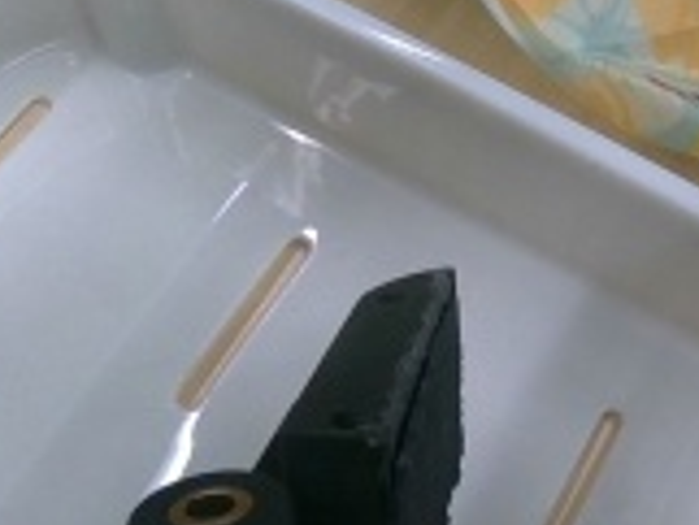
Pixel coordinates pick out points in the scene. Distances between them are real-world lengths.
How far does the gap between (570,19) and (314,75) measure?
0.044m

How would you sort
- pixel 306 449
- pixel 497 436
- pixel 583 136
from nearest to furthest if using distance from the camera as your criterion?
pixel 306 449
pixel 583 136
pixel 497 436

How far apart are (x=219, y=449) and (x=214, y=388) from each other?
0.034ft

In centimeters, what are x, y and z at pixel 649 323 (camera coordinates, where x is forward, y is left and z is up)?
(16.2, -5.3, -1.1)

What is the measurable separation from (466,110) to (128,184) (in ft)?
0.220

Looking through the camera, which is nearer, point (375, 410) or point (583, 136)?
point (375, 410)

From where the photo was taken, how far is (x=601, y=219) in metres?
0.147

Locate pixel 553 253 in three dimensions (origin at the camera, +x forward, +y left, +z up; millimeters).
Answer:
(165, -36, 2)

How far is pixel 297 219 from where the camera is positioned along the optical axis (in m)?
0.177

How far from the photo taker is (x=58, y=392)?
16.8 centimetres

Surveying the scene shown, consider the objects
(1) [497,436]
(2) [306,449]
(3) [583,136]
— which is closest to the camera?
(2) [306,449]

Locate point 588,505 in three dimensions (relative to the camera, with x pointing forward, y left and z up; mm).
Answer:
(153, -40, -41)

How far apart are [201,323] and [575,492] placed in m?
0.070

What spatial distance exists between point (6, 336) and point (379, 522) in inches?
4.51

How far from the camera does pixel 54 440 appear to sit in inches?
6.49

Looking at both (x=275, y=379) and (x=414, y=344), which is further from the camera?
(x=275, y=379)

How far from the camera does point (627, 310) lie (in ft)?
0.534

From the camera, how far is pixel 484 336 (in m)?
0.166

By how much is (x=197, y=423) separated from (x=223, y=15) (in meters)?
0.067

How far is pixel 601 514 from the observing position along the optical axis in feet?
0.499

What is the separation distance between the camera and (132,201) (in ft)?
0.592

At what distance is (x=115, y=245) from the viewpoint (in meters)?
0.177
